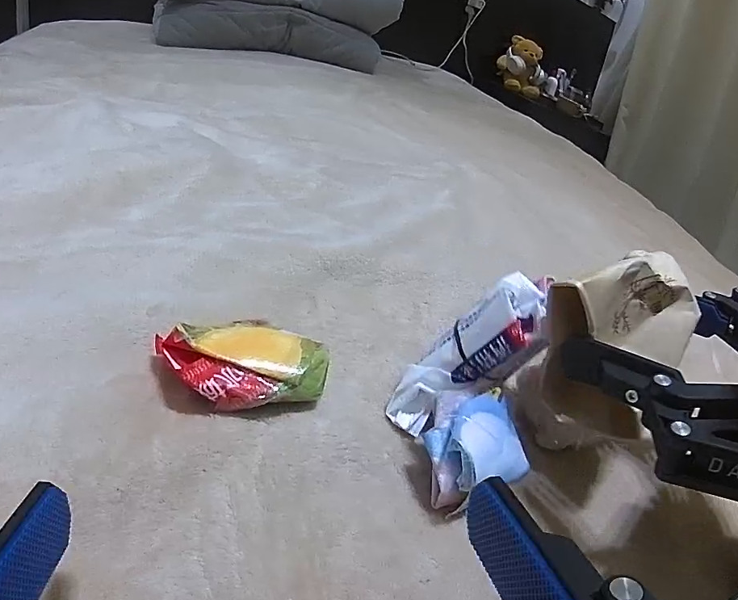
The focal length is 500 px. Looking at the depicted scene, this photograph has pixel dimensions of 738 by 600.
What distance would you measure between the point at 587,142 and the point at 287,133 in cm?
181.8

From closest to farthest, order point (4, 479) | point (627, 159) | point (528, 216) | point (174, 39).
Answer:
point (4, 479), point (528, 216), point (174, 39), point (627, 159)

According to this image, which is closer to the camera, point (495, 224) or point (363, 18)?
point (495, 224)

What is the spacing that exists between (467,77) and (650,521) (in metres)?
1.969

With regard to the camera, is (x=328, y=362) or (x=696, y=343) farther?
(x=696, y=343)

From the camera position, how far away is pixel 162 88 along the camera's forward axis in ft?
2.029

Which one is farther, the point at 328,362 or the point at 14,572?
the point at 328,362

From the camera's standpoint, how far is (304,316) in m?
0.256

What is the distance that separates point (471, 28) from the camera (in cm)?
177.2

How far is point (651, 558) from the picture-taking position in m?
0.187

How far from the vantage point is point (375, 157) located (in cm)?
52.5

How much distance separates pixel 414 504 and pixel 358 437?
38 mm

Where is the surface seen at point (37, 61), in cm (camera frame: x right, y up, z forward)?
(-56.7, 45.7, 68.2)

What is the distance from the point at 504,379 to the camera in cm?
21.2

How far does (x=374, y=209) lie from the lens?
1.268 feet

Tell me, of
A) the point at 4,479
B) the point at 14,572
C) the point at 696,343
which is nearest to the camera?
the point at 14,572

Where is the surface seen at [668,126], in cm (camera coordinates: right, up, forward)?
(118.8, 68.5, 160.5)

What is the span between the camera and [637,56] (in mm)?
1681

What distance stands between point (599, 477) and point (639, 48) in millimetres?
2105

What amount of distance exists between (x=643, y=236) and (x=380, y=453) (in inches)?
25.16

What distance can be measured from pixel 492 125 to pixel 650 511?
0.941m

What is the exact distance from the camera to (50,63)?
0.684 m

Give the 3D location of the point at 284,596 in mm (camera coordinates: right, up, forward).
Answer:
(-23, -90, 131)
